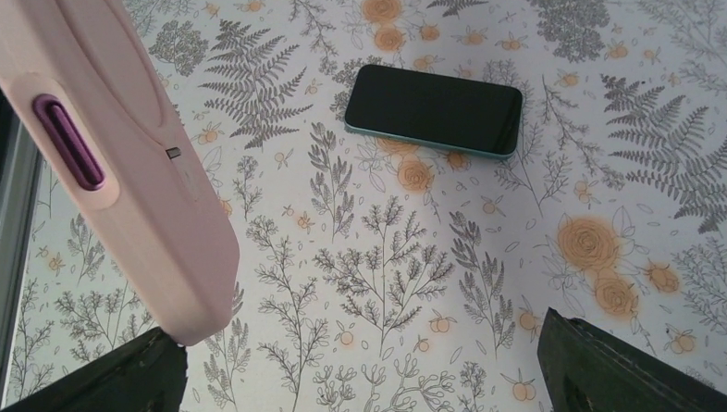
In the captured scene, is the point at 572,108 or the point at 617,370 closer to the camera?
the point at 617,370

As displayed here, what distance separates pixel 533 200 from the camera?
31.6 cm

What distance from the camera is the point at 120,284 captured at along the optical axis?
1.012 feet

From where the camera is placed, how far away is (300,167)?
0.337m

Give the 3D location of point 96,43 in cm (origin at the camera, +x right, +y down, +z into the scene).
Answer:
(-5.8, -3.5, 8.5)

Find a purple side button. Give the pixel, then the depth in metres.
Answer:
(67,141), 0.074 metres

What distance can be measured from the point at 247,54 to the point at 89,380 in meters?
0.369

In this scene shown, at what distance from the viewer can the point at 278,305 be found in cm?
29.7

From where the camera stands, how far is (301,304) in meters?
0.296

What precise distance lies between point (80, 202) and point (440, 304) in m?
0.253

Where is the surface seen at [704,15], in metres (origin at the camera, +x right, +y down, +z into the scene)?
(0.324, -0.181, 0.374)

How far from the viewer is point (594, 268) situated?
0.295 m

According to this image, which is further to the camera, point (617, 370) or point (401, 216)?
point (401, 216)

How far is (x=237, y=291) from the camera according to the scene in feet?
0.991

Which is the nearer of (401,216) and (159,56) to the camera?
(401,216)

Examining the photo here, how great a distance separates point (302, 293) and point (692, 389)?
260mm

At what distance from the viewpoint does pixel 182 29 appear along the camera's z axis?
39.9 centimetres
